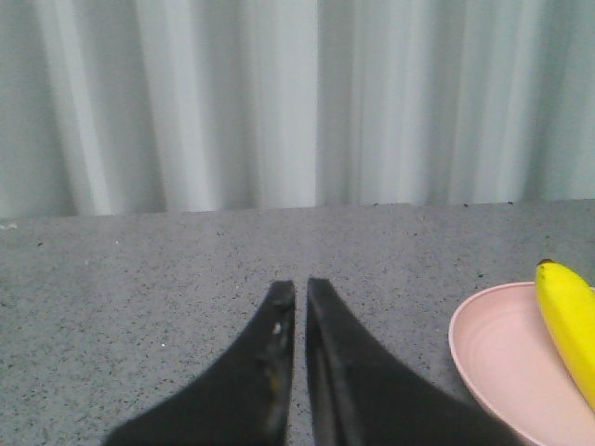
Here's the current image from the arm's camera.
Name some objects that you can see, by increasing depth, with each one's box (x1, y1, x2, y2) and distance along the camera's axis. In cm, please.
1. yellow banana: [536, 259, 595, 411], 34.1 cm
2. pink plate: [449, 282, 595, 446], 37.4 cm
3. white curtain: [0, 0, 595, 218], 62.1 cm

